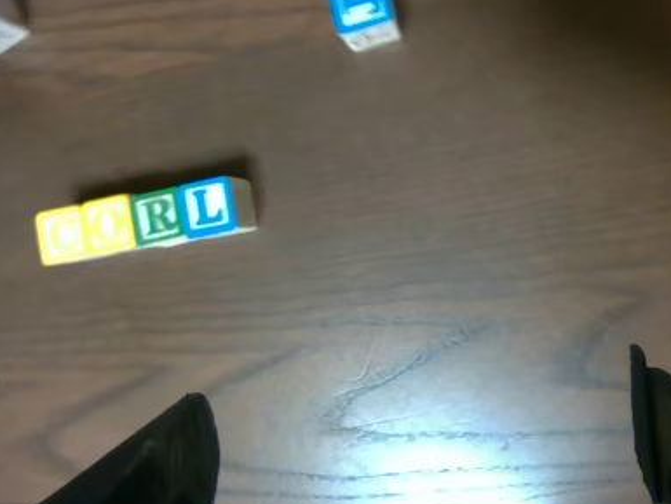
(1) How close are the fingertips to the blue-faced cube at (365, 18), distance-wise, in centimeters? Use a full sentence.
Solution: Measured from the fingertips, the blue-faced cube at (365, 18) is 24.6 centimeters away.
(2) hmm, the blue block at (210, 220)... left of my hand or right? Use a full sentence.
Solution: The blue block at (210, 220) is positioned to the gripper's left.
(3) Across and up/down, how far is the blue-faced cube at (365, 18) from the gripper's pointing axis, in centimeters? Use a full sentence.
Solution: The sideways and vertical offset from the gripper's axis to the blue-faced cube at (365, 18) is 2.4 centimeters left and 4.7 centimeters up.
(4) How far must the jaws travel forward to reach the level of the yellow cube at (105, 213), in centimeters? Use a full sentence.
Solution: The gripper's remaining advance to be level with the yellow cube at (105, 213) is 21.5 centimeters.
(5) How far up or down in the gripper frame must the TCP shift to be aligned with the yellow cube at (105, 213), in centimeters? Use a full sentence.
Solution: The gripper's vertical error to the yellow cube at (105, 213), expressed in its own frame, is 5.3 centimeters down.
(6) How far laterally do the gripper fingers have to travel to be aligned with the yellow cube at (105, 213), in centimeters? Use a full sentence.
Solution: The off-center distance of the yellow cube at (105, 213) from the gripper centerline is 17.0 centimeters left.
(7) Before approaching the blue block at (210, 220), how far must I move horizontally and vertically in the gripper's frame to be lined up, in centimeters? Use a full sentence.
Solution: The in-plane displacement from the gripper axis to the blue block at (210, 220) amounts to 10.8 centimeters left and 5.3 centimeters down.
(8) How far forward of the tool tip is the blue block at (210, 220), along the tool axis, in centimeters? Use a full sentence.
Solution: Only counting the approach direction, the blue block at (210, 220) is forward of the fingertip plane by 20.6 centimeters.
